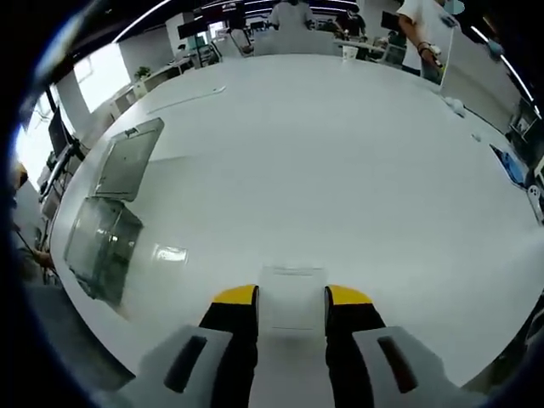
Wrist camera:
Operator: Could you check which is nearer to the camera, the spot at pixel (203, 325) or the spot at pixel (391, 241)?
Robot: The spot at pixel (203, 325).
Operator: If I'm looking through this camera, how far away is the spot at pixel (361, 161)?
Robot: 20.2 cm.
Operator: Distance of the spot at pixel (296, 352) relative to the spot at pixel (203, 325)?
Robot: 8.1 cm.
